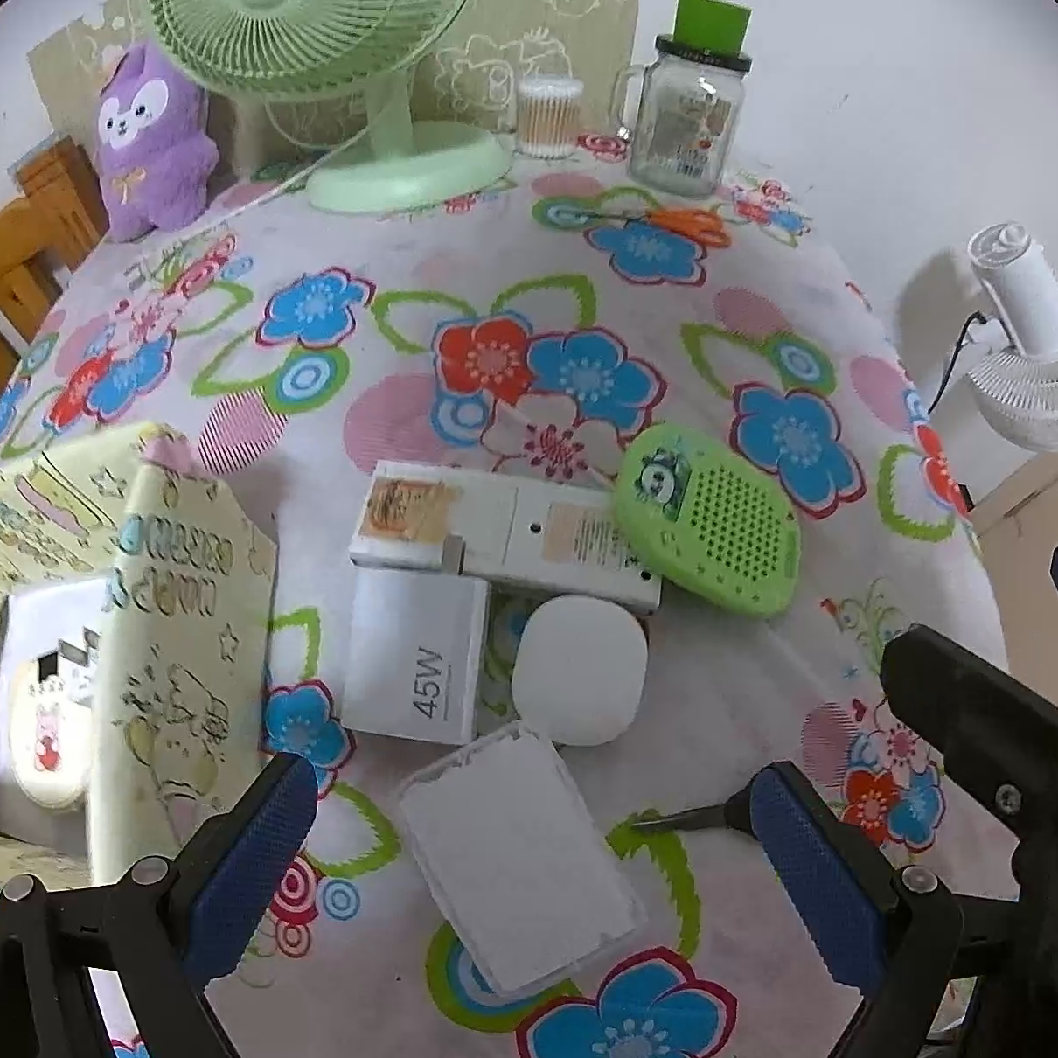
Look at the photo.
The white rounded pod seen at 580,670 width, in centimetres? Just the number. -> 4.7
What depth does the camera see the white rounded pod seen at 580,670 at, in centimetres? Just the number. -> 19.0
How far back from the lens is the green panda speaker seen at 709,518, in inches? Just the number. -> 8.1
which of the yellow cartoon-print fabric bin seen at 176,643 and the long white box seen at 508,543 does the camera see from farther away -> long white box
